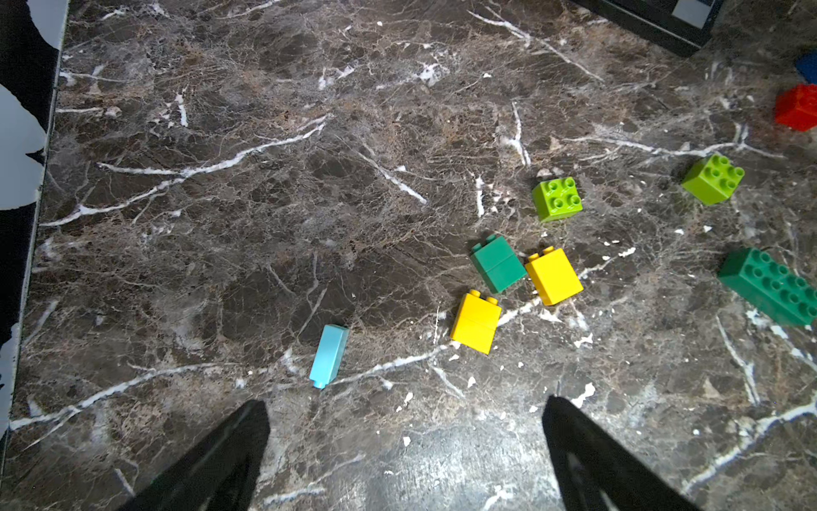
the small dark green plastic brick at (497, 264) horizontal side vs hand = right
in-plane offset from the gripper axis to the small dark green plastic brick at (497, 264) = 8.5 centimeters to the right, 3.9 centimeters down
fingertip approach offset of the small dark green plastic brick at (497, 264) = 15.7 centimeters
